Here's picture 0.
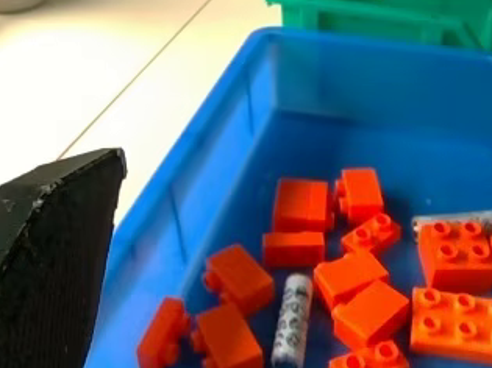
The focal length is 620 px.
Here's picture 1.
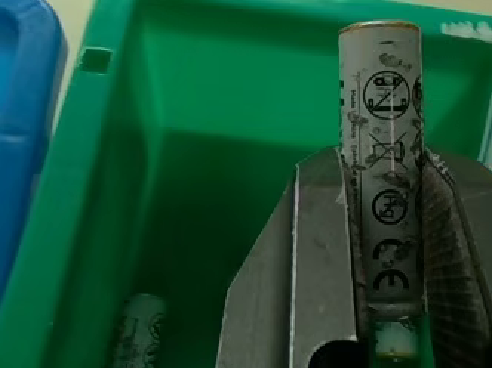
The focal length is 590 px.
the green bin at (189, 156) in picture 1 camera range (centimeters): 21.0
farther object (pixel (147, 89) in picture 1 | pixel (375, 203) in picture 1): pixel (147, 89) in picture 1
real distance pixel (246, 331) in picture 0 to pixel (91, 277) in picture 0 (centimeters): 17.7
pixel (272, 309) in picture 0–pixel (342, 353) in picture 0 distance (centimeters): 3.7
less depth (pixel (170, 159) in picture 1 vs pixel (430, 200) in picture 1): pixel (430, 200) in picture 1
